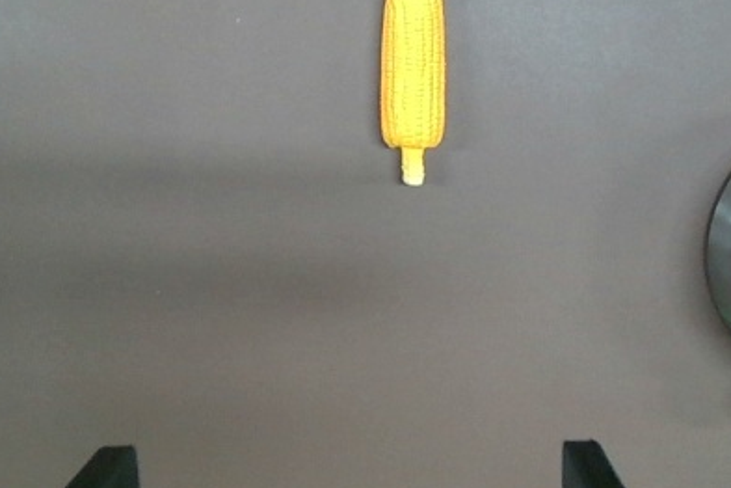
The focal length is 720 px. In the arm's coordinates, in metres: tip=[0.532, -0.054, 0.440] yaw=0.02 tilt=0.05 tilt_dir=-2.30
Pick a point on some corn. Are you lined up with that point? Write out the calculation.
Corn: pixel (415, 13)
Spot straight below the gripper: (400, 181)
Offset right in the picture ≈ 0.015 m
Offset up in the picture ≈ 0.131 m
Picture right, in the arm's axes = (cos(yaw), sin(yaw)) = (cos(0.02), sin(0.02)) = (1.000, 0.020)
Picture up, in the arm's axes = (-sin(yaw), cos(yaw)) = (-0.020, 1.000)
Move = offset right × picture right + offset up × picture up = 0.015 × (1.000, 0.020) + 0.131 × (-0.020, 1.000) = (0.012, 0.131) m
New position = tip + move = (0.532, -0.054) + (0.012, 0.131) = (0.544, 0.077) m
Length of the move = √(0.012² + 0.131²) = 0.132 m
Lined up (within 0.02 m)? 0.132 ≥ 0.02, so no
